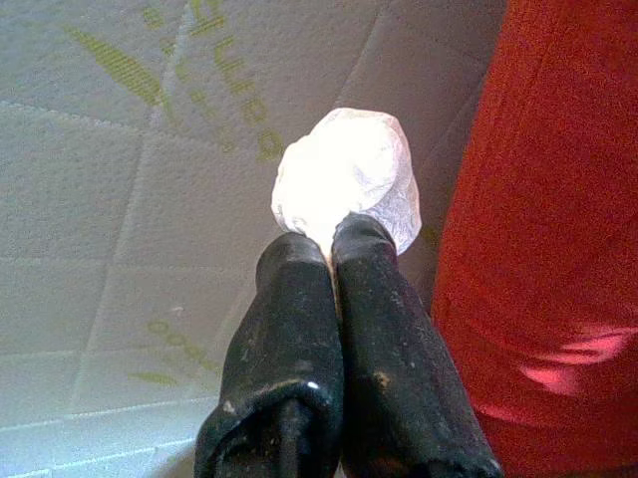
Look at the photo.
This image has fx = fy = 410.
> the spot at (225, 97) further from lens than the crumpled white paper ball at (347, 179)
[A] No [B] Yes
B
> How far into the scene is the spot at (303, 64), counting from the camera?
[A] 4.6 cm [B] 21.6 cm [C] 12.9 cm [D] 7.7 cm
B
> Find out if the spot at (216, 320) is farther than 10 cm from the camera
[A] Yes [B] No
A
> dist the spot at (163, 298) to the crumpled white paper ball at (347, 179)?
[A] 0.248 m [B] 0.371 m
A
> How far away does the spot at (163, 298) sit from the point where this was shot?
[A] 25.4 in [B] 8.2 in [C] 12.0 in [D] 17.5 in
C
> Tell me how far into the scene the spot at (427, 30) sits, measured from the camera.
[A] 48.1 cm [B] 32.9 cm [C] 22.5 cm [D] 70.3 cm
C
